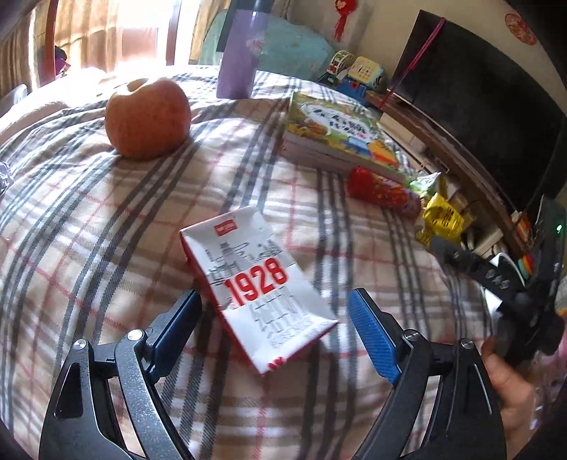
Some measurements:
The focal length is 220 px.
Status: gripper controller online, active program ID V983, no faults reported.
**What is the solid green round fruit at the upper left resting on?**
The fruit is reddish-orange, not green; it's on plaid cloth.

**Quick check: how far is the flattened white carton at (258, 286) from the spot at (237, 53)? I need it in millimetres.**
around 328 millimeters

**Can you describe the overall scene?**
A black gripper reaches over a plaid cloth where a red and white box with numbers on it lies between its fingers. A reddish round fruit, a purple cylindrical object and some colourful packages sit farther back. A dark screen stands at the right, and there is a curtained window at the upper left.

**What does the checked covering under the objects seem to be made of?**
It seems to be made of woven fabric.

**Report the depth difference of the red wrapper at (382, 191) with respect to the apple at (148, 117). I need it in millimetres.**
around 51 millimeters

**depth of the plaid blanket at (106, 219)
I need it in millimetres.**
around 130 millimeters

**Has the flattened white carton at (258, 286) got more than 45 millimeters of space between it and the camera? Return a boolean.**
true

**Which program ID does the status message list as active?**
V983

